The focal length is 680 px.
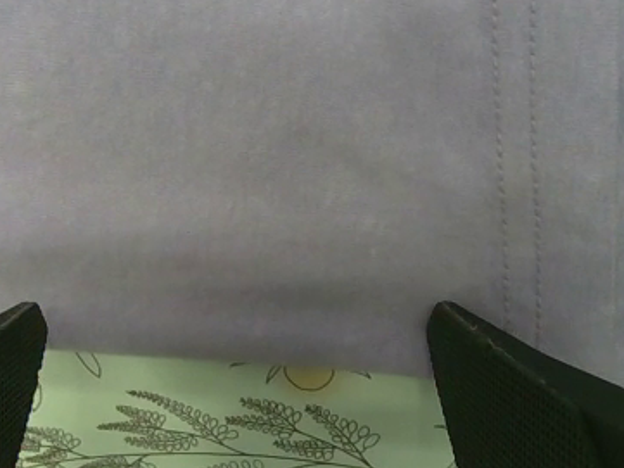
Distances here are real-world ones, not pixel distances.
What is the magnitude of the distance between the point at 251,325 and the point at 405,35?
73mm

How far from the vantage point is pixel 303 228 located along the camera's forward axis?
0.153 metres

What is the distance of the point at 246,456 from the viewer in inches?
6.69

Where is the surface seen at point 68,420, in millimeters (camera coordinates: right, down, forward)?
(-63, 48, 170)

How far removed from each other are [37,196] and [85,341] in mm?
38

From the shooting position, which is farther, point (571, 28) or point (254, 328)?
point (254, 328)

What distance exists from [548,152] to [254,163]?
0.203 ft

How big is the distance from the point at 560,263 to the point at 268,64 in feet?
0.250

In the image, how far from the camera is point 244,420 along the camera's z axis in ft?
0.548

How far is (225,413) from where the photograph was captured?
0.167 metres

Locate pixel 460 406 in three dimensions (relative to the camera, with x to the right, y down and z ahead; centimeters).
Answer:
(2.8, 3.3, 13.3)

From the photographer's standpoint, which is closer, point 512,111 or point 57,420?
point 512,111

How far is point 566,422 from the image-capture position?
91 mm

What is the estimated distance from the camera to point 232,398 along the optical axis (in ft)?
0.544

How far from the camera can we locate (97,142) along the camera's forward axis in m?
0.150

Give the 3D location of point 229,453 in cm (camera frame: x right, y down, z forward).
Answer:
(-2.1, 5.5, 17.0)

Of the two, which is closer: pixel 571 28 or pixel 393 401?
pixel 571 28

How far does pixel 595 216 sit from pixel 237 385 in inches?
3.50

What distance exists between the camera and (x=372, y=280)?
0.511 feet

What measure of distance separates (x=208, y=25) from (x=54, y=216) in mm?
57

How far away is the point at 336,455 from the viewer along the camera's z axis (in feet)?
0.552
